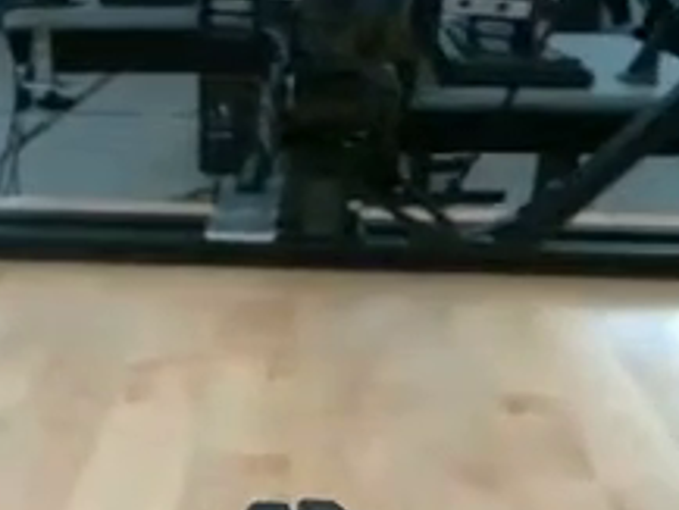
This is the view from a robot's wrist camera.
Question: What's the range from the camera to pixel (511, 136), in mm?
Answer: 1085 mm

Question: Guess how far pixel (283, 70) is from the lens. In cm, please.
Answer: 69.2 cm

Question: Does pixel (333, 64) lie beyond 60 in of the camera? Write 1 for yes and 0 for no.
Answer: 0

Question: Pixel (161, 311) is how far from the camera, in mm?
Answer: 646 mm

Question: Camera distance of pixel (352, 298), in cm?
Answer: 68.7 cm

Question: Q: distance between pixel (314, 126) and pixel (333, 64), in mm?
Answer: 47 mm

